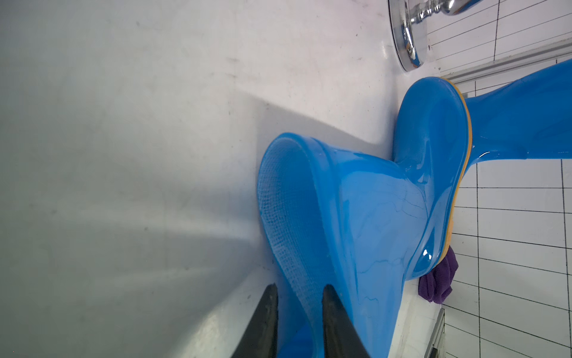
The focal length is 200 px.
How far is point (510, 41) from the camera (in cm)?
52.7
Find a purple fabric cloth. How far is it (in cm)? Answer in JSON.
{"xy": [436, 288], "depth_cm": 39.0}
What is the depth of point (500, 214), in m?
0.58
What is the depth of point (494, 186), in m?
0.60
